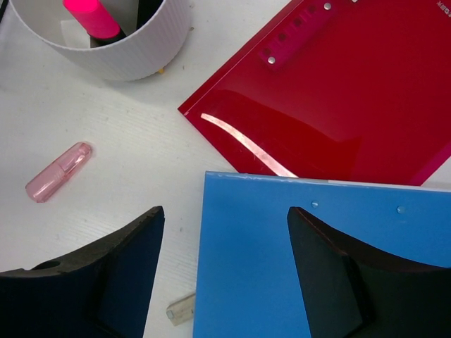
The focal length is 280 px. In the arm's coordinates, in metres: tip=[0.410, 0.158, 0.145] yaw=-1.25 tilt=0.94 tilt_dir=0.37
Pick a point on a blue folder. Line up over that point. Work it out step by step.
Blue folder: at (248, 292)
Going straight down, the gripper lands at: (234, 207)
Gap right in the image ~ 0.012 m
Gap up in the image ~ -0.086 m
Image right, in the arm's axes = (cos(yaw), sin(yaw)) = (cos(-1.25), sin(-1.25)) = (0.315, -0.949)
Image up, in the arm's axes = (-sin(yaw), cos(yaw)) = (0.949, 0.315)
Move = gap right * image right + gap up * image up = 0.012 * (0.315, -0.949) + (-0.086) * (0.949, 0.315) = (-0.078, -0.038) m
Goal = tip + move = (0.410, 0.158) + (-0.078, -0.038) = (0.332, 0.120) m
Distance to move = sqrt((-0.078)**2 + (-0.038)**2) = 0.087 m
Lined up already (within 0.02 m)? 0.087 >= 0.02, so no
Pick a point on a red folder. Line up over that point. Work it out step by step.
Red folder: at (337, 91)
Going straight down, the gripper lands at: (234, 207)
Gap right in the image ~ 0.114 m
Gap up in the image ~ 0.123 m
Image right, in the arm's axes = (cos(yaw), sin(yaw)) = (cos(-1.25), sin(-1.25)) = (0.315, -0.949)
Image up, in the arm's axes = (-sin(yaw), cos(yaw)) = (0.949, 0.315)
Move = gap right * image right + gap up * image up = 0.114 * (0.315, -0.949) + 0.123 * (0.949, 0.315) = (0.153, -0.069) m
Goal = tip + move = (0.410, 0.158) + (0.153, -0.069) = (0.563, 0.089) m
Distance to move = sqrt(0.153**2 + (-0.069)**2) = 0.168 m
Lined up already (within 0.02 m)? 0.168 >= 0.02, so no
